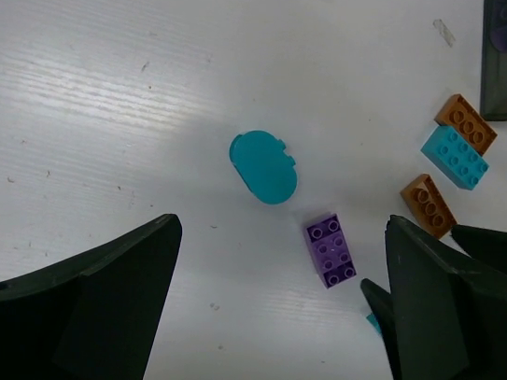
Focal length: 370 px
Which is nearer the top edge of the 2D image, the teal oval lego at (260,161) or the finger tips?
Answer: The teal oval lego at (260,161) is nearer the top of the 2D image than the finger tips.
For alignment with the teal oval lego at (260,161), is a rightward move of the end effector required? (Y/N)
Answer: N
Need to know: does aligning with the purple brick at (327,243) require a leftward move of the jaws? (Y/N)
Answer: N
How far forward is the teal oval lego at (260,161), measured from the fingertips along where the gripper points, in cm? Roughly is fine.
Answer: 12cm more.
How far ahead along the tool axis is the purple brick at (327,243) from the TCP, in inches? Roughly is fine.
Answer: I'd say 3in.
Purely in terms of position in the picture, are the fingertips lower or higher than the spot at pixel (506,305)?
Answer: In the picture, the fingertips appear higher than the spot at pixel (506,305).
